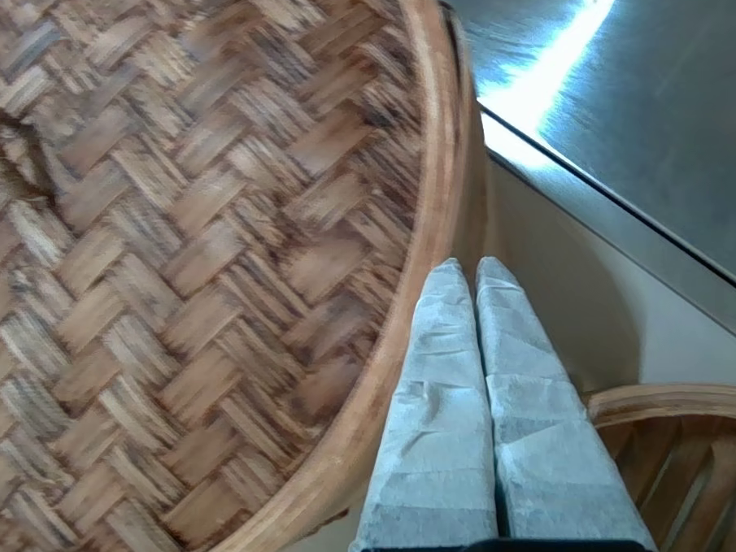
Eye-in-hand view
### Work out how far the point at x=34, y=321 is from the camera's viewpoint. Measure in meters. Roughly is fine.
0.17 m

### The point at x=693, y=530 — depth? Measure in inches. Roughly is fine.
8 in

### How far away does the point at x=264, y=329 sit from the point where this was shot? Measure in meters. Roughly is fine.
0.15 m

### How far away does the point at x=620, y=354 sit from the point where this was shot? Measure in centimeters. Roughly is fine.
26 cm

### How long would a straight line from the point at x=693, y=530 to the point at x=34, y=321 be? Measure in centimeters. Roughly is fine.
26 cm

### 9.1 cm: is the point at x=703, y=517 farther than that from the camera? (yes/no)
Yes

